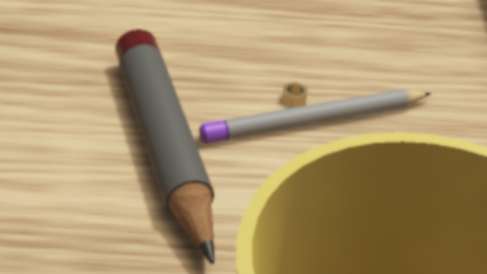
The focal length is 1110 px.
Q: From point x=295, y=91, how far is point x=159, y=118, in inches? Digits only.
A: 2.7
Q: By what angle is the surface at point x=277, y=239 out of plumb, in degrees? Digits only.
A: 7
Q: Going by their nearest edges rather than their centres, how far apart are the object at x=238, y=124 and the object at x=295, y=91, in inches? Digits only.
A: 0.2
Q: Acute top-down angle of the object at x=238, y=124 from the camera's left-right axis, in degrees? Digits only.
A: 20
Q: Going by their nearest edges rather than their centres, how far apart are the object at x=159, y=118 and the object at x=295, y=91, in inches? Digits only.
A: 1.7
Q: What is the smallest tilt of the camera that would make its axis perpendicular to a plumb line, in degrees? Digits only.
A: 40
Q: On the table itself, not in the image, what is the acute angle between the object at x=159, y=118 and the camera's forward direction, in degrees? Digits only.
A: 20
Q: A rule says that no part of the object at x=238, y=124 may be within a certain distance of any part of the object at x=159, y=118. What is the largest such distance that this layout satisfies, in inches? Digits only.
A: 0.2
